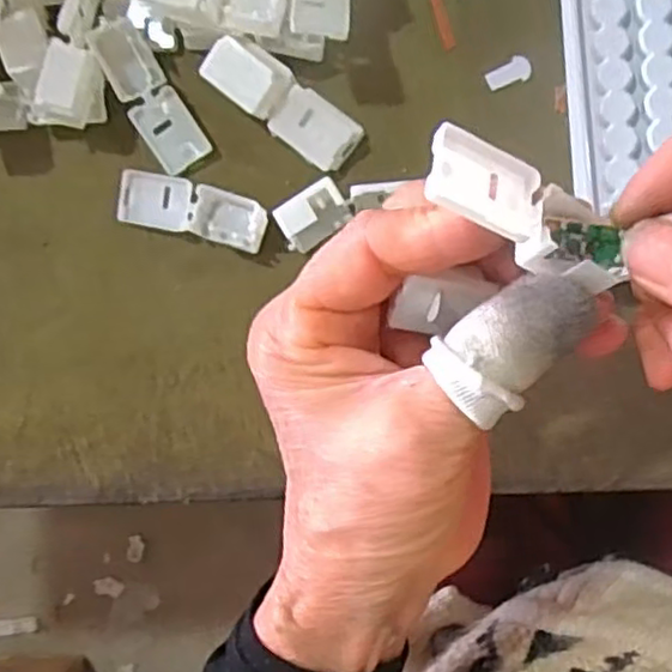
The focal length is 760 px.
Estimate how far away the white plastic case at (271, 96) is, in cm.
27.7
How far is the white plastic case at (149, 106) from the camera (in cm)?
28.5
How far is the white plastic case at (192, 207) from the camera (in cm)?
28.6
